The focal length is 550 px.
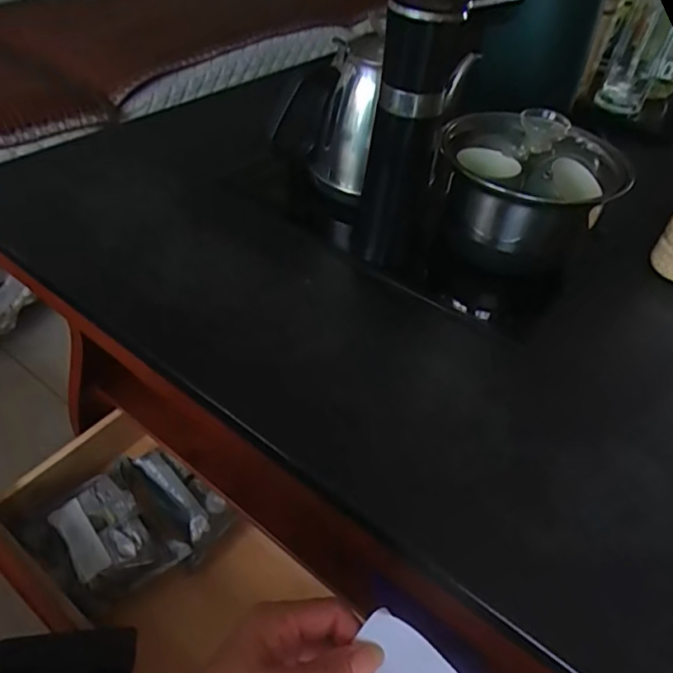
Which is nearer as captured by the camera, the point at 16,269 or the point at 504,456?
the point at 504,456

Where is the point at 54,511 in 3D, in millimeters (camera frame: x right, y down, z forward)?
(-348, 216, 678)

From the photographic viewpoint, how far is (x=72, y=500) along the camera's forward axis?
2.258 feet

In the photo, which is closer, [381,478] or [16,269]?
[381,478]

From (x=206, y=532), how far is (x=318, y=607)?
0.422 meters

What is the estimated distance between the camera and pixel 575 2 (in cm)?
61.0

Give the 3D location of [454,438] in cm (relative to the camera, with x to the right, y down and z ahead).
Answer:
(7.9, 6.8, 36.9)

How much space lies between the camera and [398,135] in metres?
0.436

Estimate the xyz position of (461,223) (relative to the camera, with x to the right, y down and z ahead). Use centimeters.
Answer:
(11.4, -10.2, 50.0)

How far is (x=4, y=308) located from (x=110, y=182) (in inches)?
24.04

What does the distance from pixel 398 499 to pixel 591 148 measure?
34.6 cm

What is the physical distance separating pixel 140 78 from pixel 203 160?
55.4cm

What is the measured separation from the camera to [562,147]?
47.1cm

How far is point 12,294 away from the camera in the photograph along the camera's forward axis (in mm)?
1038

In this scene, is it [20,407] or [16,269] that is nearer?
[16,269]

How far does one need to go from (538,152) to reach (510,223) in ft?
0.208

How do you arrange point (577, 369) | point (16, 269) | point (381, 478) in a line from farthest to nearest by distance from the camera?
point (16, 269) → point (577, 369) → point (381, 478)

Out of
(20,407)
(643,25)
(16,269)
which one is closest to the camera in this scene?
(16,269)

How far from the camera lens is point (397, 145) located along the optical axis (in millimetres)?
443

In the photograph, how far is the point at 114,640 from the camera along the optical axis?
0.295m

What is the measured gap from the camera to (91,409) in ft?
2.403

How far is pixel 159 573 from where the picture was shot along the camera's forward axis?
0.666 metres
